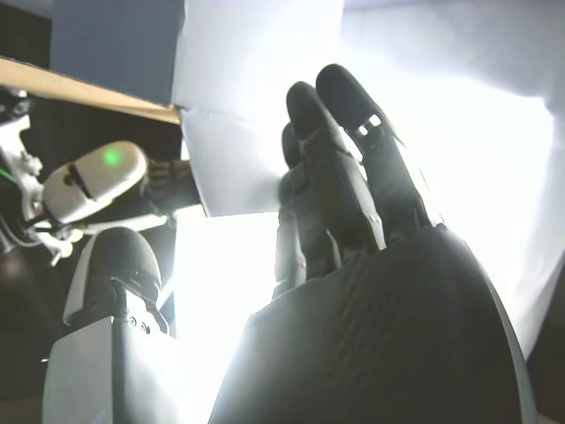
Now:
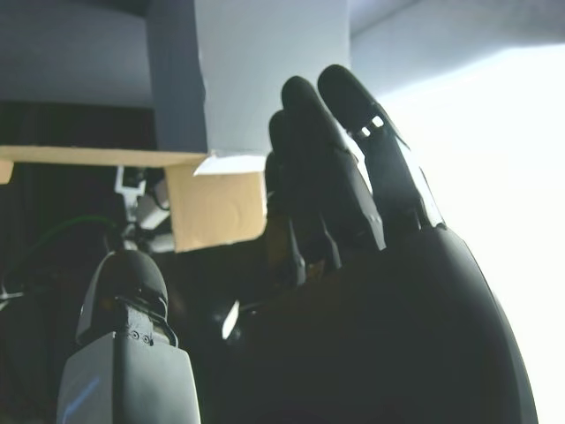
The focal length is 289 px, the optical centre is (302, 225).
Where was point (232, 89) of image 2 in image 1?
[217, 28]
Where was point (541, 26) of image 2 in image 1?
[504, 75]
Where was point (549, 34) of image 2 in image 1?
[509, 84]
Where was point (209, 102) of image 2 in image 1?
[186, 36]
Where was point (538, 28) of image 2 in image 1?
[501, 75]
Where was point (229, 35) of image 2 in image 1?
out of view
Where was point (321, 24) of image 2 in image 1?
out of view
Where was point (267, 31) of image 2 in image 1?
out of view
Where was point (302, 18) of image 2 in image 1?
out of view
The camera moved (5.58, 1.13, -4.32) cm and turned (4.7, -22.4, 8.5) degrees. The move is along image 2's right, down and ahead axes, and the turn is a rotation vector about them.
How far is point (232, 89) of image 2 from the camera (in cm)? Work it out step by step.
In image 1: (217, 28)
Lens distortion: small
Without the rotation = (217, 28) rotated by (-4.7, 22.4, -8.5) degrees = (310, 75)
Parallax in x = 310 − 232 = 78 px
Pixels from centre = 310 − 302 = 8 px
Depth = (focal length × move right − pixels from centre × move ahead) ÷ parallax = (289 × 5.58 − 8 × (-4.32)) ÷ 78 = (1612.62 − (-34.56)) ÷ 78 = 1647.18 ÷ 78 = 21.1 cm
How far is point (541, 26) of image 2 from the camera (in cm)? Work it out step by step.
In image 1: (504, 75)
Lens distortion: too large to triangulate
Depth ≈ 22.9 cm
